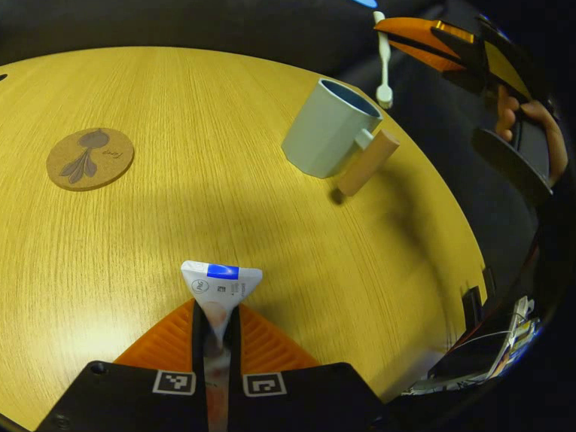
Report the depth value at the white toothpaste tube at (221,284).
5.2 inches.

Report the depth value at the pale blue-grey cup at (330,128).
8.6 inches.

Report the depth value at the wooden desktop at (190,109).
10.1 inches.

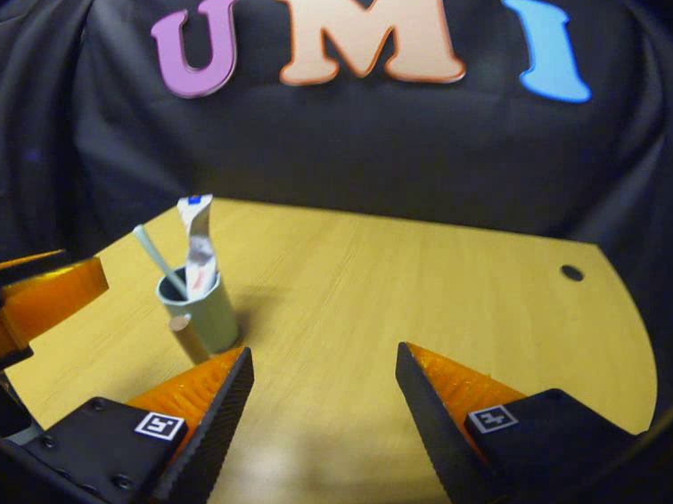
Report the depth value at the spot at pixel (293,287).
18.8 inches.

Report the depth value at the spot at pixel (150,225).
26.8 inches.

Report the depth value at the spot at pixel (402,119).
19.5 inches.

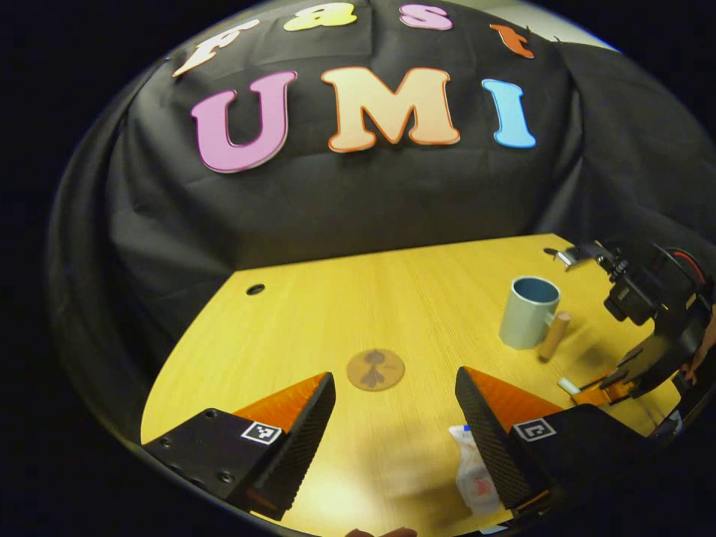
Report the depth value at the coaster at (375,369).
12.0 inches.

Report the depth value at the spot at pixel (513,328).
10.9 inches.

Report the depth value at the spot at pixel (411,170).
22.3 inches.

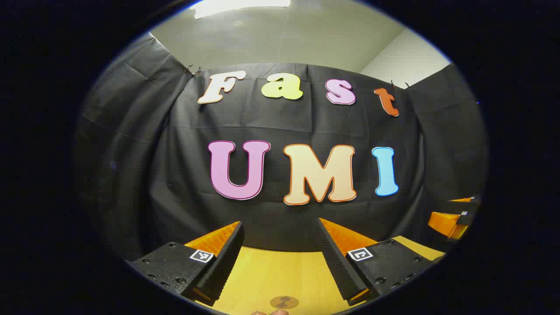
Report the depth value at the spot at pixel (183,82).
26.6 inches.

Report the depth value at the spot at pixel (391,110).
24.9 inches.

Report the depth value at the spot at pixel (243,57).
56.4 inches.

